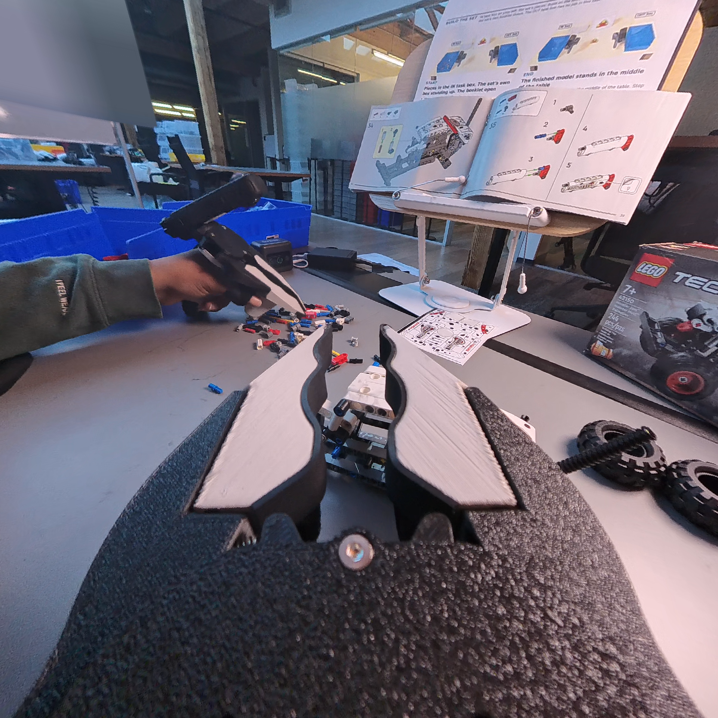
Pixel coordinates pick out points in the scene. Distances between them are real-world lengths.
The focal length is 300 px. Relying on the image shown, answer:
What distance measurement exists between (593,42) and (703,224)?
1.61 metres

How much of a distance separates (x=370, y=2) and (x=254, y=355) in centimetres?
538.6

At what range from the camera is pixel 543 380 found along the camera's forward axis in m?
0.35

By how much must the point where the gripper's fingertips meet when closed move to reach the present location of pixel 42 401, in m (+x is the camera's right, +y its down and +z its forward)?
(-0.296, 0.054, 0.129)

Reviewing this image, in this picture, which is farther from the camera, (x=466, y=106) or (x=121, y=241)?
(x=121, y=241)

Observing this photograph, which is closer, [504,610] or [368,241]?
[504,610]

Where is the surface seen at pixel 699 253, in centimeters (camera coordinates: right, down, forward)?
(34.1, -10.5, 30.1)

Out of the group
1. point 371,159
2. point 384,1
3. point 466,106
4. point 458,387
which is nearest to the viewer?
point 458,387

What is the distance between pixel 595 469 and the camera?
0.804ft

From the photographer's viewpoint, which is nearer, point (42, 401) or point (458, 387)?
point (458, 387)

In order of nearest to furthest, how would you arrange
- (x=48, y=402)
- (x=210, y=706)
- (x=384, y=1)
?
(x=210, y=706) → (x=48, y=402) → (x=384, y=1)

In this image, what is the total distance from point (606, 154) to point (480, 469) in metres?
0.42

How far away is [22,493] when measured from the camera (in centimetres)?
20.6

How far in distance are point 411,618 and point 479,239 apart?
2.81 m

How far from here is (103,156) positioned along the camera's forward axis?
7.318 feet

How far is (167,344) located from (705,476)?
528 mm

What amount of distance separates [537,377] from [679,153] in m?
1.45

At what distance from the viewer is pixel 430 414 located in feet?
0.28

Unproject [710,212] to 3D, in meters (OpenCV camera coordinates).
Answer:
(1.446, -0.603, 1.238)

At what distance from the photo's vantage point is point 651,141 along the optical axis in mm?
306

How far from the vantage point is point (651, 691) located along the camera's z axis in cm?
4.1

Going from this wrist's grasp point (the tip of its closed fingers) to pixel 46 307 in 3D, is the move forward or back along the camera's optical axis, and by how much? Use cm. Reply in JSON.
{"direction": "forward", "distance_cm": 16.2}

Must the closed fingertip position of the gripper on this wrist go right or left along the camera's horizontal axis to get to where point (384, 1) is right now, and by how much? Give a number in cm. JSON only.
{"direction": "right", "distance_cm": 30.2}

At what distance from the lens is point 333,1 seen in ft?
12.93

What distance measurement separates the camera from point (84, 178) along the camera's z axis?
2.31 meters

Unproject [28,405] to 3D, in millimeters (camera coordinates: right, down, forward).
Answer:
(-302, 42, 275)

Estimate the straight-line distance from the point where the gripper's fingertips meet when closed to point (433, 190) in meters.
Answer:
0.37
